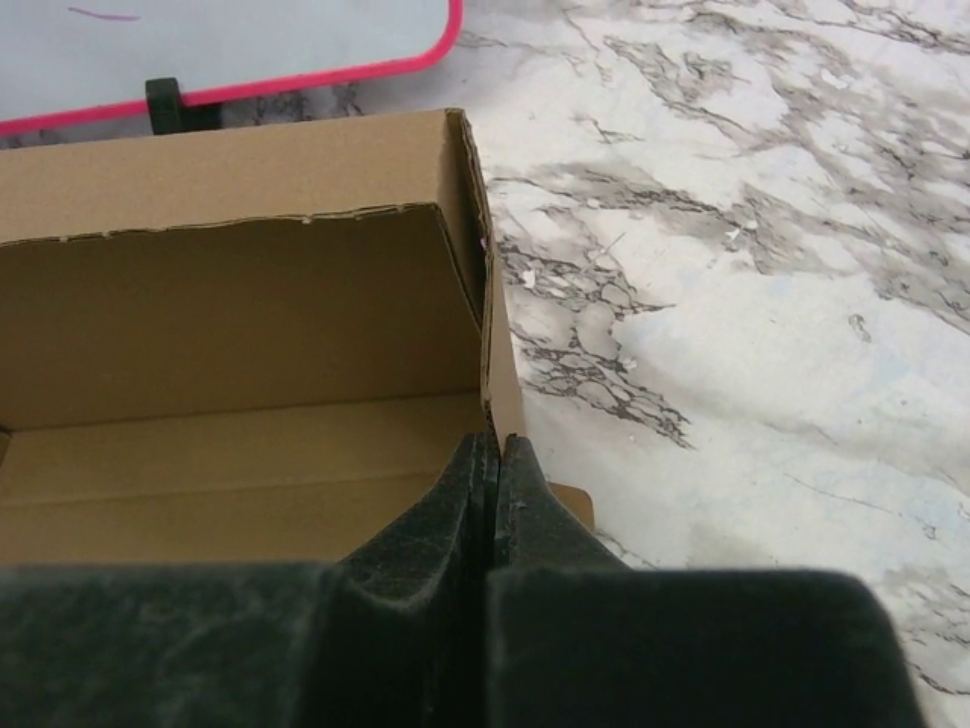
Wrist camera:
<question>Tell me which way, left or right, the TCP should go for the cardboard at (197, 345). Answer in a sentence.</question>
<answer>I'd say left.</answer>
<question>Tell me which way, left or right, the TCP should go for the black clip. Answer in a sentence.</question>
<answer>I'd say left.</answer>
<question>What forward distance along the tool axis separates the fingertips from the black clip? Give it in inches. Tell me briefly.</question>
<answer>Estimated 7.3 inches.</answer>
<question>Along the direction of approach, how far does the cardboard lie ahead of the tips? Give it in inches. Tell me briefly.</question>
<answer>Approximately 1.7 inches.</answer>
